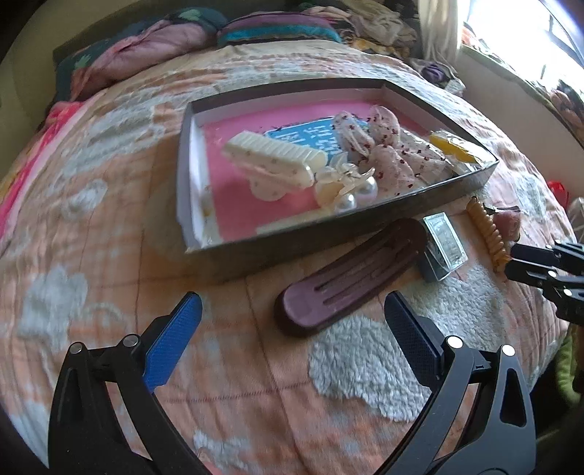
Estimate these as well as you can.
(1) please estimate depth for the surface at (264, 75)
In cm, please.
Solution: 36.7
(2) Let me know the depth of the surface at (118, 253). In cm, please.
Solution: 14.1
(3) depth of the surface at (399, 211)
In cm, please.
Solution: 13.9
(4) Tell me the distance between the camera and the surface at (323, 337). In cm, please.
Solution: 11.6
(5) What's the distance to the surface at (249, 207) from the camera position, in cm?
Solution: 16.8
